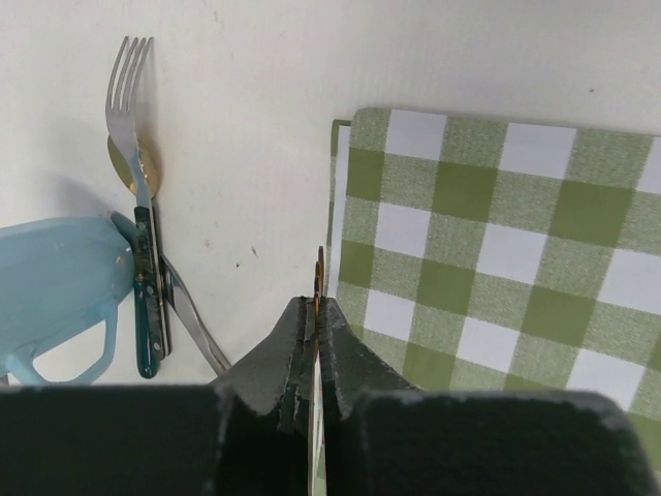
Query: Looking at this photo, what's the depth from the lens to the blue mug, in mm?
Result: 240 millimeters
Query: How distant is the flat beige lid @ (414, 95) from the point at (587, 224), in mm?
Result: No flat beige lid in view, so I can't say.
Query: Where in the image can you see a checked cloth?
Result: (551, 227)
